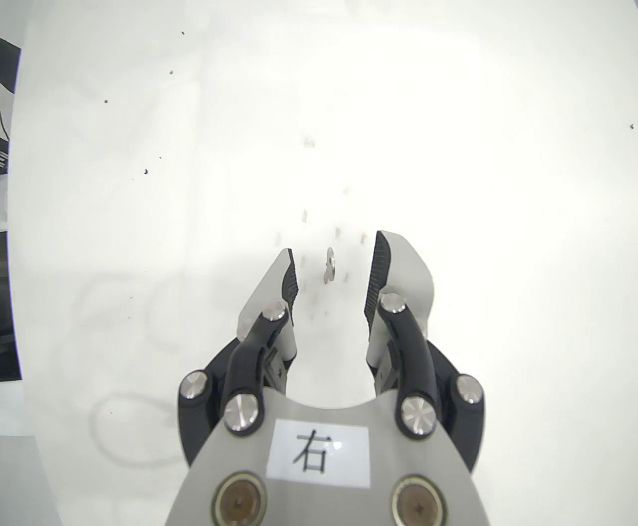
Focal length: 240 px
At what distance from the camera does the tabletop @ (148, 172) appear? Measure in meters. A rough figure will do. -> 0.16 m
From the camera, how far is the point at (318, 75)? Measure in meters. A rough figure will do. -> 0.16 m
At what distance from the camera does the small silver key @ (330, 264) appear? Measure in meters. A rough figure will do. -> 0.15 m
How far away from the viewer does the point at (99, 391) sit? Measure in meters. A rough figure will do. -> 0.15 m
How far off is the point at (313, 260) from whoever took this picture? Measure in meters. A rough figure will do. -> 0.16 m
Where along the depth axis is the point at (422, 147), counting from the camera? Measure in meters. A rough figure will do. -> 0.16 m
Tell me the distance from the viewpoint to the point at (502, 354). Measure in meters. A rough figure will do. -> 0.15 m
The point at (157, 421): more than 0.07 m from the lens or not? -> Yes
